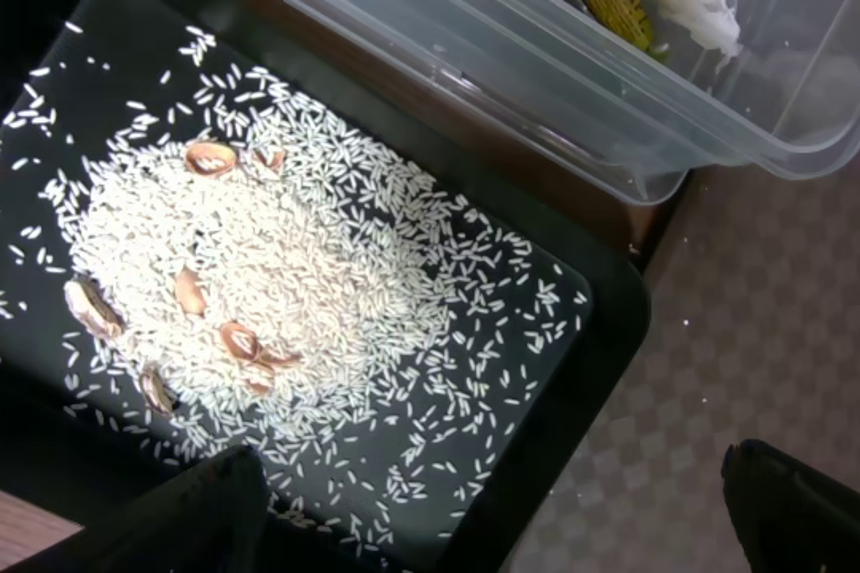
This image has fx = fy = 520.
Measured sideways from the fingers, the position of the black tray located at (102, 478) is 6.2in left.
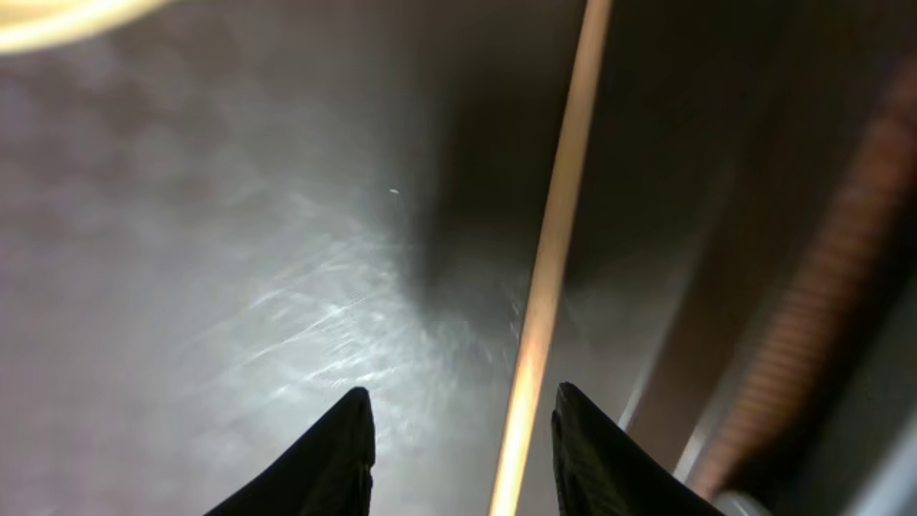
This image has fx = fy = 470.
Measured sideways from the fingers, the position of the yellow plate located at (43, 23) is 3.6in left.
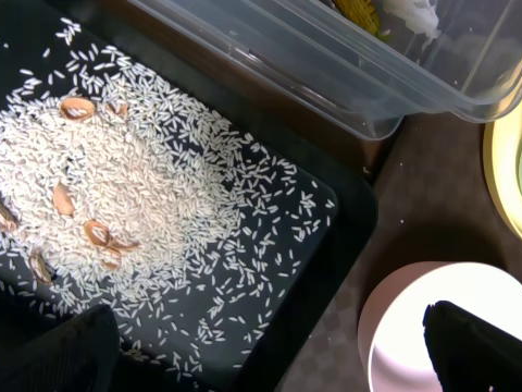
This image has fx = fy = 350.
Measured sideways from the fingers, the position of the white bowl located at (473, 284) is 5.5in right.
